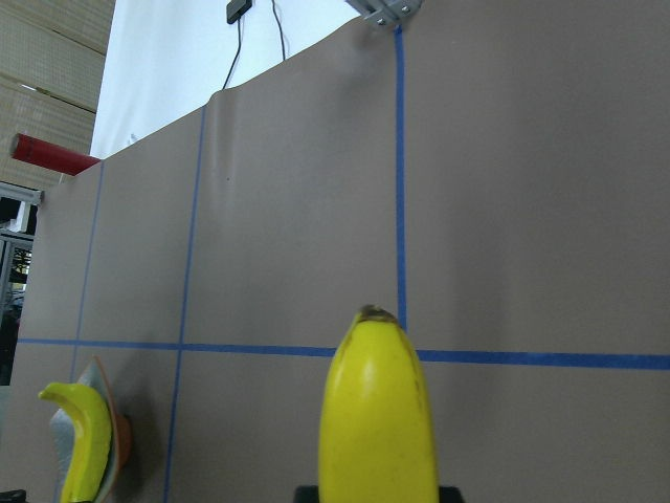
The spot at <146, 349> is how far from the spot at <660, 289>?
Options: 15.5in | 28.2in
Answer: 28.2in
Depth estimate for the spot at <262, 74>, please.
Options: 27.8in | 3.7in | 7.2in | 14.1in
Answer: 27.8in
From the camera, how far is the spot at <63, 69>?
Options: 42.4in | 139.7in | 76.9in
Answer: 76.9in
What's the straight distance from the spot at <262, 74> over to the spot at <85, 385>?
Options: 22.2in | 43.5in | 85.3in
Answer: 22.2in
The spot at <85, 385> is it farther from camera than the spot at <660, 289>?
Options: No | Yes
Answer: Yes
If you stretched a string from the spot at <63, 69> straight to the spot at <637, 206>, how long would it be?
Options: 86.4in | 132.8in | 204.1in | 56.2in
Answer: 86.4in
Is the spot at <146, 349> more than 62in from where the picture was taken?
Options: Yes | No
Answer: No
